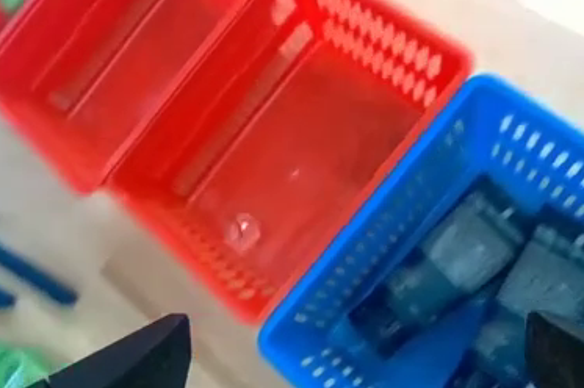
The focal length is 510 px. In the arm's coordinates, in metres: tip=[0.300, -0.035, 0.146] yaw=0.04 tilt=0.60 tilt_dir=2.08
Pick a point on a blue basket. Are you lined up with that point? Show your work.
Blue basket: pixel (497, 335)
Spot straight below the gripper: (435, 341)
Gap right in the picture: about 0.028 m
Gap up in the picture: about 0.003 m
Picture right, in the arm's axes = (cos(yaw), sin(yaw)) = (cos(0.04), sin(0.04)) = (0.999, 0.040)
Picture up, in the arm's axes = (-sin(yaw), cos(yaw)) = (-0.040, 0.999)
Move = gap right * picture right + gap up * picture up = 0.028 * (0.999, 0.040) + 0.003 * (-0.040, 0.999) = (0.028, 0.004) m
Goal = tip + move = (0.300, -0.035) + (0.028, 0.004) = (0.328, -0.031) m
Length of the move = sqrt(0.028^2 + 0.004^2) = 0.028 m
Lined up (within 0.02 m)? 0.028 >= 0.02, so no
